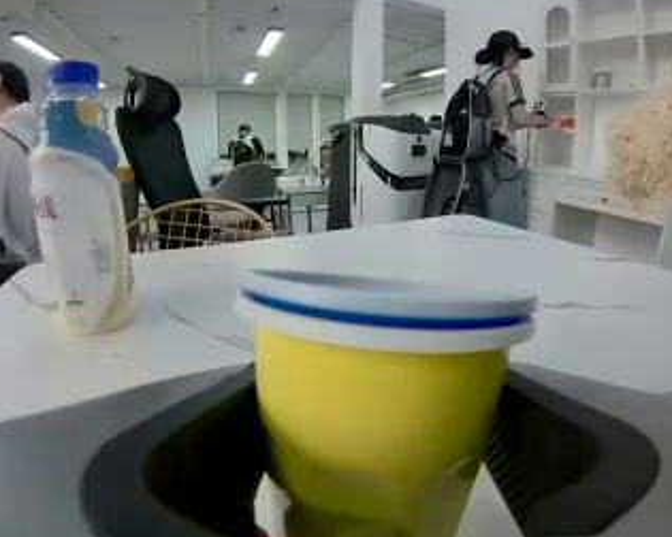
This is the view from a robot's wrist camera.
<question>What's the depth to point (x=581, y=216)? No need to be exact.</question>
<answer>~1.7 m.</answer>
<question>So how far away from us is point (x=545, y=212) in this picture? No need to be exact.</question>
<answer>~1.6 m.</answer>
<question>Checking: how far is point (x=297, y=77) from my camera right now? No need to be exact.</question>
<answer>~4.5 m.</answer>
<question>What's the distance from my viewpoint to point (x=261, y=103)? No need to be exact.</question>
<answer>~4.9 m.</answer>
